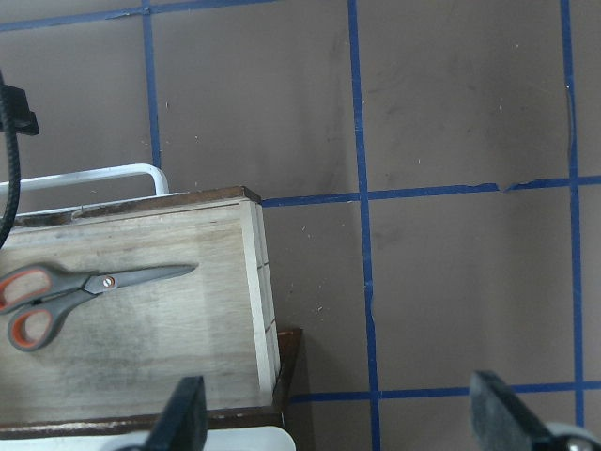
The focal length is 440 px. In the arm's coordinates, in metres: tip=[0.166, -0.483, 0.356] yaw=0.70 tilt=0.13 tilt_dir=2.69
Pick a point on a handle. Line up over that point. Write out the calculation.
Handle: at (32, 282)
Where the gripper would land: (332, 279)
Error right in the image ~ -0.285 m
Error up in the image ~ 0.014 m
Image right, in the arm's axes = (cos(yaw), sin(yaw)) = (cos(0.70), sin(0.70)) = (0.765, 0.644)
Image up, in the arm's axes = (-sin(yaw), cos(yaw)) = (-0.644, 0.765)
Move = error right * image right + error up * image up = -0.285 * (0.765, 0.644) + 0.014 * (-0.644, 0.765) = (-0.227, -0.173) m
New position = tip + move = (0.166, -0.483) + (-0.227, -0.173) = (-0.061, -0.656) m
Length of the move = sqrt((-0.227)**2 + (-0.173)**2) = 0.285 m
Lined up to begin with (within 0.02 m)? 0.285 >= 0.02, so no
